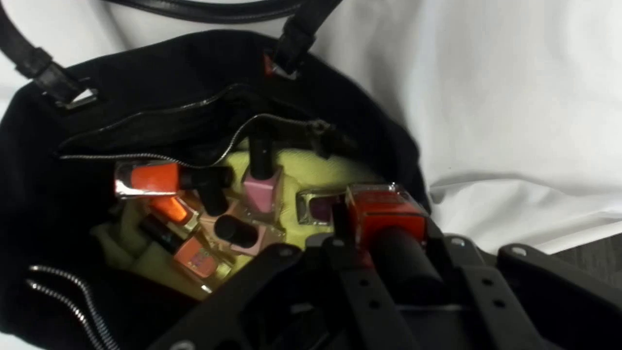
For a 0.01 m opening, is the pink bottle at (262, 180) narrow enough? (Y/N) N.
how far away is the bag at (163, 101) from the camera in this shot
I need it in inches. 8.8 in.
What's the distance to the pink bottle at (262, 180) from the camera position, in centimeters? 25.8 cm.
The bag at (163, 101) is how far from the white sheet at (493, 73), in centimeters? 25.4 cm.
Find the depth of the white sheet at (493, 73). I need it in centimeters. 29.2 cm.
